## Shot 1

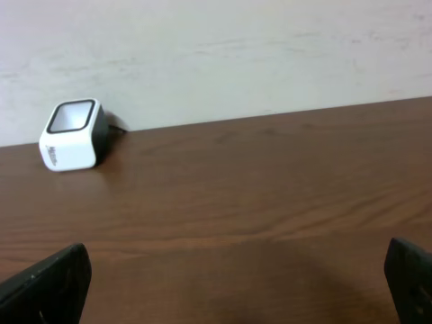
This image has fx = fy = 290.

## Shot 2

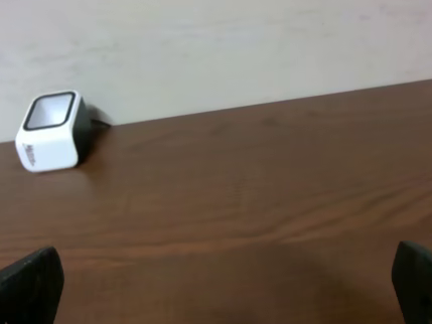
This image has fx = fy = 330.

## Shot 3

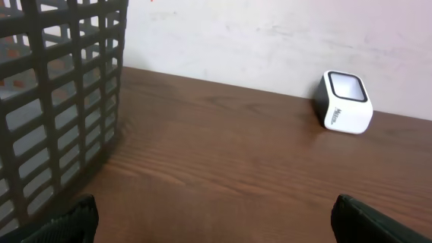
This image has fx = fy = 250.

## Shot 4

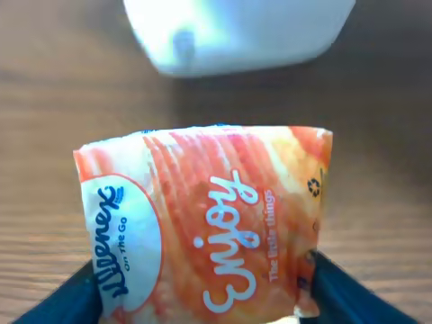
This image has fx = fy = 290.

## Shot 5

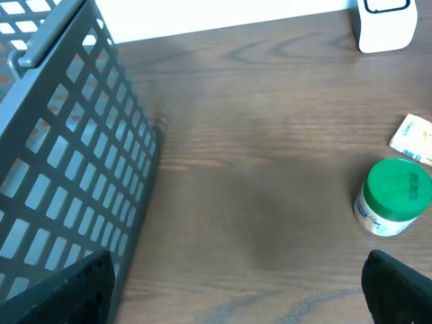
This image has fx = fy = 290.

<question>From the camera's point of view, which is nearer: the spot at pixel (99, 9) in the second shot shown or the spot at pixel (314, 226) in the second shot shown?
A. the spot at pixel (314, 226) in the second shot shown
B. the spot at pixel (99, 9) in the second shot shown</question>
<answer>A. the spot at pixel (314, 226) in the second shot shown</answer>
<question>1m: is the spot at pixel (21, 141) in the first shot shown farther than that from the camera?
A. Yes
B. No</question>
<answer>B. No</answer>
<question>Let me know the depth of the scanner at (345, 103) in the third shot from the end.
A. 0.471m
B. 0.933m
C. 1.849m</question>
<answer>A. 0.471m</answer>
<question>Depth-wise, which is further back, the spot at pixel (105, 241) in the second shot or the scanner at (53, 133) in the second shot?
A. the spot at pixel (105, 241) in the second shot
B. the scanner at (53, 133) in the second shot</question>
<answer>B. the scanner at (53, 133) in the second shot</answer>
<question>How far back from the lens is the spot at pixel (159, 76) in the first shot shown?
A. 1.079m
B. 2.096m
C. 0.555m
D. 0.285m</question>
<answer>C. 0.555m</answer>
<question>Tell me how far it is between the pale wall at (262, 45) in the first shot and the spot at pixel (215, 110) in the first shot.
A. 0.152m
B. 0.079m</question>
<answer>A. 0.152m</answer>
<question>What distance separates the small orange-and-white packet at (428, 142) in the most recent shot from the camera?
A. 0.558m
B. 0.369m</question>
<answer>B. 0.369m</answer>
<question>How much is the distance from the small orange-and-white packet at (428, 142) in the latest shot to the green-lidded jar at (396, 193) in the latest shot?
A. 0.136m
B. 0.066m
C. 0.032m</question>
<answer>A. 0.136m</answer>
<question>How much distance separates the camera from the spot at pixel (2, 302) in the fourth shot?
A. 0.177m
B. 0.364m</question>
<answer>A. 0.177m</answer>
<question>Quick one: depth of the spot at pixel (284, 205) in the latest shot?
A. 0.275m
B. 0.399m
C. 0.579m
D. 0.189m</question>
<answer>B. 0.399m</answer>
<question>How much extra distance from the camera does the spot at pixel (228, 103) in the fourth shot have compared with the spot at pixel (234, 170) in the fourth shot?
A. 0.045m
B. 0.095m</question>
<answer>B. 0.095m</answer>
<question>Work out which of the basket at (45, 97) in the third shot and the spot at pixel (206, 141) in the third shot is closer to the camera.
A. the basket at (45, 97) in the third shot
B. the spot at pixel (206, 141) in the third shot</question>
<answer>A. the basket at (45, 97) in the third shot</answer>
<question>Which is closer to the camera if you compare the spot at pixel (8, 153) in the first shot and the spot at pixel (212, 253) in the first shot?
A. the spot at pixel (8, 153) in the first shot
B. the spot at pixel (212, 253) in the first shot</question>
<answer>B. the spot at pixel (212, 253) in the first shot</answer>
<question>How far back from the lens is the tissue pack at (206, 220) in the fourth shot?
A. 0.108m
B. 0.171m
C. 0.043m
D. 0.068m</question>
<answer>D. 0.068m</answer>
